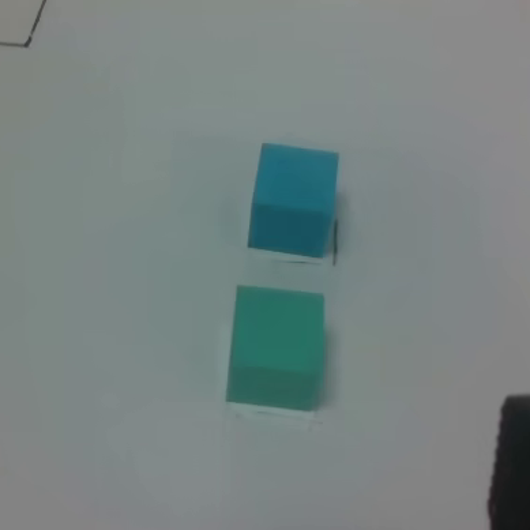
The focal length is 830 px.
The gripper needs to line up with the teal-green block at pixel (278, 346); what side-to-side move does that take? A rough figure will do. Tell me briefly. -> 2 in to the right to line up with the teal-green block at pixel (278, 346).
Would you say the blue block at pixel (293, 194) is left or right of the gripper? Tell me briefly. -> For the blue block at pixel (293, 194), it's right.
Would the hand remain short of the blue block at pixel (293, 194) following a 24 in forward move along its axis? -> Nope
